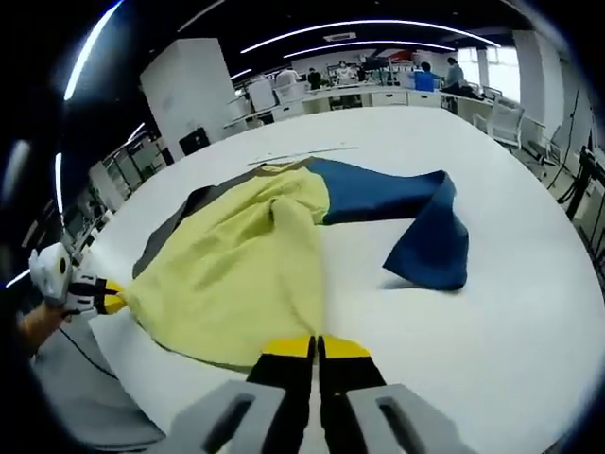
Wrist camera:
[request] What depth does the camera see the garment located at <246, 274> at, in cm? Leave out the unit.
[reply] 19.5
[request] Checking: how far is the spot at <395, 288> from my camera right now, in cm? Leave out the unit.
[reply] 16.2
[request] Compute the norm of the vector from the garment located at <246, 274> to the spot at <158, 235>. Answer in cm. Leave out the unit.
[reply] 31.9
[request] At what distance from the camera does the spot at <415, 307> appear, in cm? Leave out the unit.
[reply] 14.4
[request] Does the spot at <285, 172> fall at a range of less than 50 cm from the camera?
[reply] yes
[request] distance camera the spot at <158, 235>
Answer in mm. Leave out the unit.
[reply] 346
